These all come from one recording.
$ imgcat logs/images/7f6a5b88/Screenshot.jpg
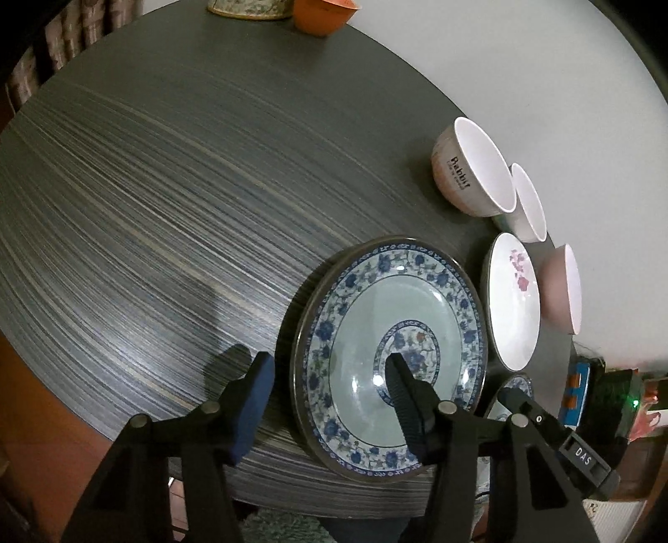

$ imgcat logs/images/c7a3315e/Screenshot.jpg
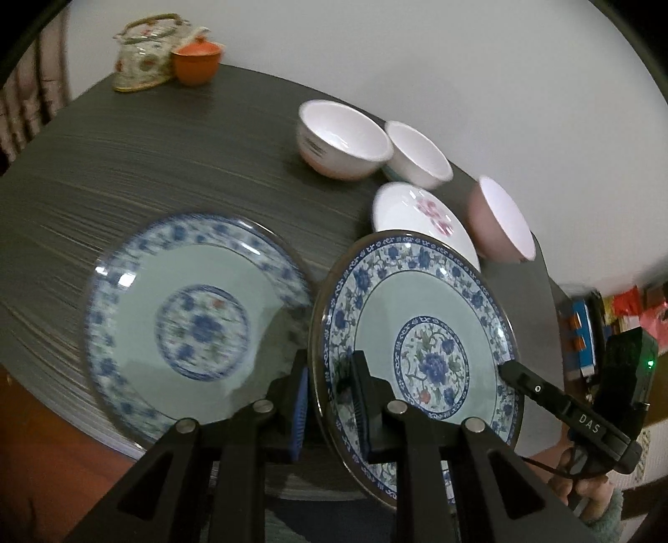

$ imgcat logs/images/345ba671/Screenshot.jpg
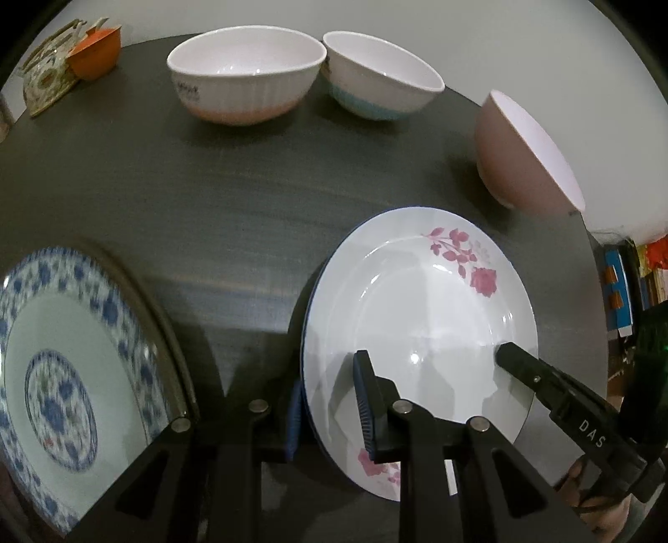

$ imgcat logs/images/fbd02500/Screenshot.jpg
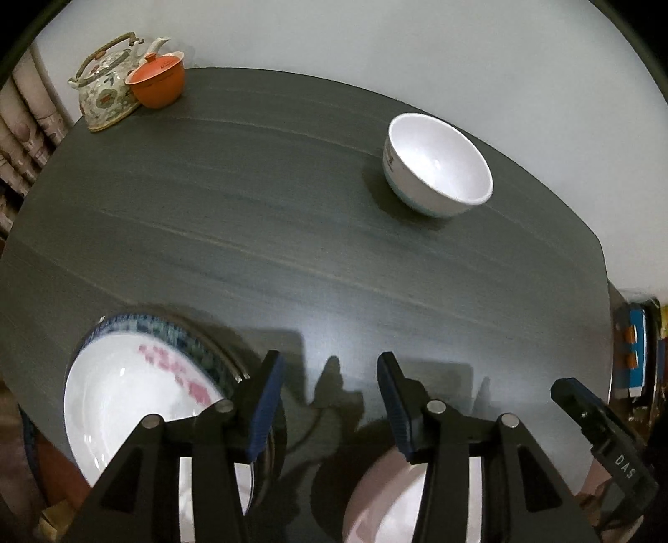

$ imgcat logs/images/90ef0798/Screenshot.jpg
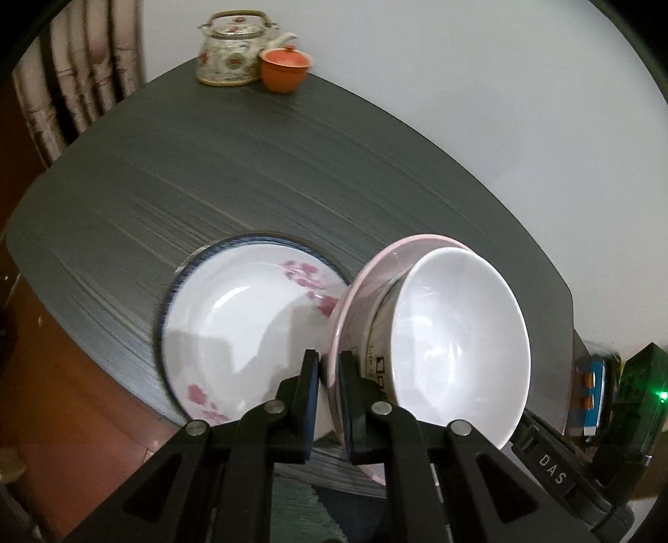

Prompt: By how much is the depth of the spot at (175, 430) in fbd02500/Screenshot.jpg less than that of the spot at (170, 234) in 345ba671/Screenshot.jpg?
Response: 2.0 in

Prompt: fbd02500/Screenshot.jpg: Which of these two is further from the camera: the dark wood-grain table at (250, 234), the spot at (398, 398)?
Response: the dark wood-grain table at (250, 234)

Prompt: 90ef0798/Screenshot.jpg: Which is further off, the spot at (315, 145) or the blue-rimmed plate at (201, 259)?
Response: the spot at (315, 145)

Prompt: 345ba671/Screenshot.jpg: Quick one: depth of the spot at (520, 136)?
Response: 4.9 in

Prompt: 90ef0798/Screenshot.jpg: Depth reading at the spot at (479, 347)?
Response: 5.7 in

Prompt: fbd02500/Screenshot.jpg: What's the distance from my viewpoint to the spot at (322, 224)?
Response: 8.1 in

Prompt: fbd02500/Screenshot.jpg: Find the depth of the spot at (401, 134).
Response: 8.2 in

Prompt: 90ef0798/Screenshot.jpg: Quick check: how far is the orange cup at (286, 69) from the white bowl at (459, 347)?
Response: 16.0 in

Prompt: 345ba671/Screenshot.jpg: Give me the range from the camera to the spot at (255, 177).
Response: 5.3 in

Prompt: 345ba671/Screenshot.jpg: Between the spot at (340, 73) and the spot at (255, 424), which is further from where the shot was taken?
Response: the spot at (340, 73)

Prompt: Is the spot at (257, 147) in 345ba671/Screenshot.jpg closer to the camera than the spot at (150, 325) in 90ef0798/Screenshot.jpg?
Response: yes

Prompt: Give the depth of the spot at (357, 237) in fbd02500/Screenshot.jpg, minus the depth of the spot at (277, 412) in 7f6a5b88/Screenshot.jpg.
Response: 1.7 in

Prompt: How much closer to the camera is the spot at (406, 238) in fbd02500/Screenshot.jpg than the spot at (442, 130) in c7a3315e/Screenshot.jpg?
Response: 8.4 in

